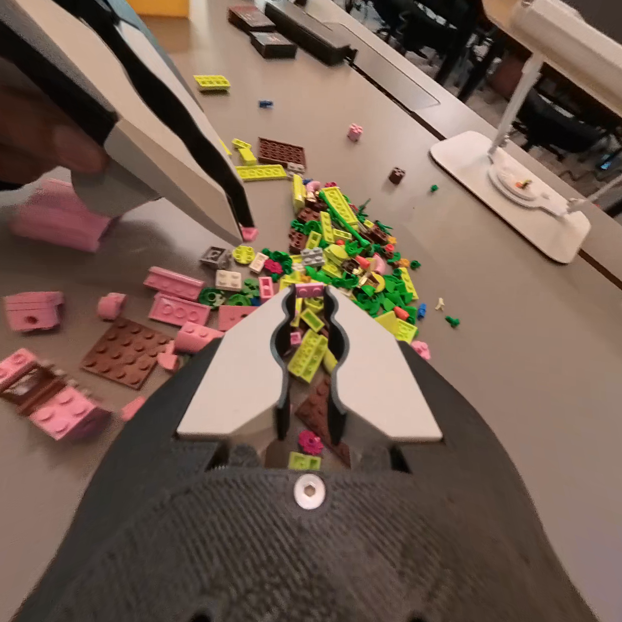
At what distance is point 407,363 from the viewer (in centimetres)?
8.4

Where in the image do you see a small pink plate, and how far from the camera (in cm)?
(309, 290), 14.2 cm

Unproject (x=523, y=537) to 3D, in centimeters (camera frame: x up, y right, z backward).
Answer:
(-4.1, 3.8, -4.7)

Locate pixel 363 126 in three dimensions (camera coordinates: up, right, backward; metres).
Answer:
(0.238, 0.068, -0.337)

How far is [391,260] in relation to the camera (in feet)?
0.762

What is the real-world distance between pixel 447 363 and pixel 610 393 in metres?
0.169

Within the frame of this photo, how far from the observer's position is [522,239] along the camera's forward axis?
0.315 meters

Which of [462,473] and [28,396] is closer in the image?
[462,473]

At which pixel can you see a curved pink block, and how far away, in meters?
(60, 218), 0.160 meters

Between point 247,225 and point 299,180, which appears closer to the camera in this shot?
point 247,225

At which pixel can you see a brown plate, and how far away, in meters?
[126,353], 0.142 meters

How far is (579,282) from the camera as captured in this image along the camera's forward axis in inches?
11.96

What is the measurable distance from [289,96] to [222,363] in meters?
0.368

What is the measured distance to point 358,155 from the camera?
30.3 centimetres

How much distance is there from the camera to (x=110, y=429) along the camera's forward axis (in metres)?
0.128

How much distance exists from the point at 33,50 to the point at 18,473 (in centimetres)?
15.8

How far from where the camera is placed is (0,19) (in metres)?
0.070

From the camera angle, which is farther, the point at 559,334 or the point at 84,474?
the point at 559,334

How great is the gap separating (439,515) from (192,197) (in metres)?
0.132

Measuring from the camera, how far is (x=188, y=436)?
0.063 metres
